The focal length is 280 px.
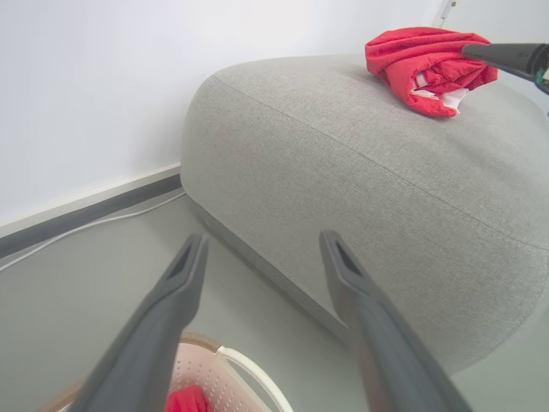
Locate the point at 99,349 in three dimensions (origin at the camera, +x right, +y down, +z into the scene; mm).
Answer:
(-263, 215, 398)

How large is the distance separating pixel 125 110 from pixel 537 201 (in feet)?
2.103

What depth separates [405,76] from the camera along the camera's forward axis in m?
0.394

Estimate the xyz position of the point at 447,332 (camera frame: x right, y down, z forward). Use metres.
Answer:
(0.195, 0.142, 0.304)

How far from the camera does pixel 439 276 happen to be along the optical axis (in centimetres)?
29.1

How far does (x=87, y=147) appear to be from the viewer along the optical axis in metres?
0.513

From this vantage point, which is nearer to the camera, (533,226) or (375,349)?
(375,349)

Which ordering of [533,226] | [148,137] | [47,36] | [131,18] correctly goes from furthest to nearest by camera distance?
[148,137]
[131,18]
[47,36]
[533,226]

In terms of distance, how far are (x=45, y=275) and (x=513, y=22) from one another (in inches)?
71.86

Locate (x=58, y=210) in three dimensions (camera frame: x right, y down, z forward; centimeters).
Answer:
(-41.7, 0.8, 52.2)

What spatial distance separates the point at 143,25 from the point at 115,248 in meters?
0.408

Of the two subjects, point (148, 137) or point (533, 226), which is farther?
point (148, 137)

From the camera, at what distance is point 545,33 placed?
3.619 ft

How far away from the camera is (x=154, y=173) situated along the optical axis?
26.23 inches

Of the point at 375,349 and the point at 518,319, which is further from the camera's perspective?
the point at 518,319

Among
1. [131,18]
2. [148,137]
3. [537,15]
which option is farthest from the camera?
[537,15]

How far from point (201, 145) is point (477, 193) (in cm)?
38.9

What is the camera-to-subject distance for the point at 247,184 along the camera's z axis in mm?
423

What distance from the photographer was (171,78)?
22.11 inches

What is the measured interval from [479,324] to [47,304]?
60.5cm

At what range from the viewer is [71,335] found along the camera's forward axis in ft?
1.321

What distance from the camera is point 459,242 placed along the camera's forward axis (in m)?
0.281

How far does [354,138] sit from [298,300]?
27.4 centimetres
